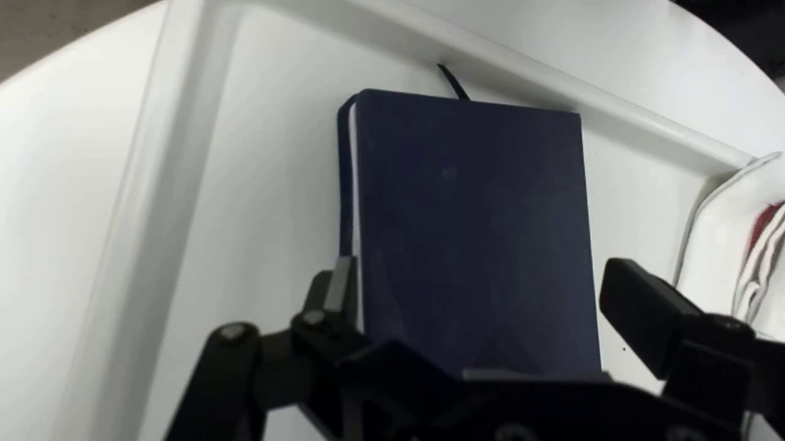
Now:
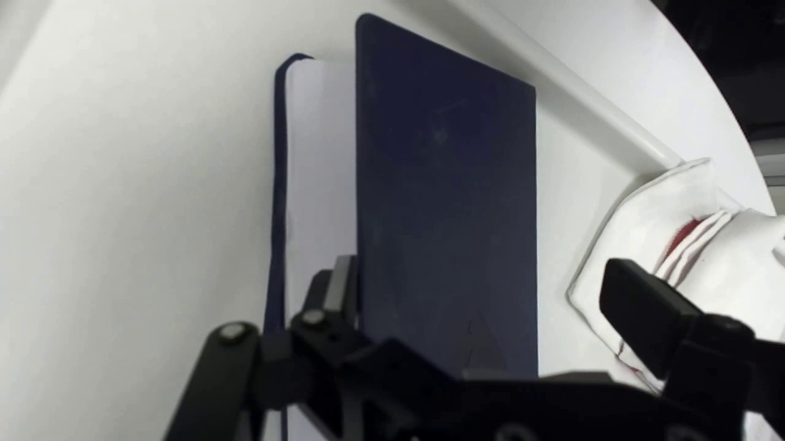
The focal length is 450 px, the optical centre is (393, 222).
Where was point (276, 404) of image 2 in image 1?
on the gripper
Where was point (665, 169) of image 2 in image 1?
[736, 169]
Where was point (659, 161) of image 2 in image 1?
[727, 162]
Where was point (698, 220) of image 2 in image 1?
[775, 206]
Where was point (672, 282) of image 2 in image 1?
[764, 272]
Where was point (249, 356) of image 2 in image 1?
on the gripper
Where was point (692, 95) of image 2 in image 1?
[740, 85]
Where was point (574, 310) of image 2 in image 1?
hidden
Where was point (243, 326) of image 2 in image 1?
on the gripper
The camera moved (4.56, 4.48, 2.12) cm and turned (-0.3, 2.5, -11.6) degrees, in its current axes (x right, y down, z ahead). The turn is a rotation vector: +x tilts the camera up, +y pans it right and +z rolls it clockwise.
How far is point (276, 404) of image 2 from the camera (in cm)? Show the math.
Same point in image 1: it moves with the camera, so can't triangulate
Depth ≈ 11.4 cm
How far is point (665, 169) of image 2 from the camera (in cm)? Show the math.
Same point in image 1: (736, 169)
Lens distortion: small
With the camera's turn undone = (736, 169) rotated by (0.3, -2.5, 11.6) degrees = (710, 234)
Disparity in y = 234 − 169 = 65 px
Pixels from centre = 234 − 222 = 12 px
Depth = (focal length × move down − pixels from centre × move ahead) ÷ disparity = (450 × 4.48 − 12 × 2.12) ÷ 65 = (2016 − 25.44) ÷ 65 = 1990.56 ÷ 65 = 30.6 cm
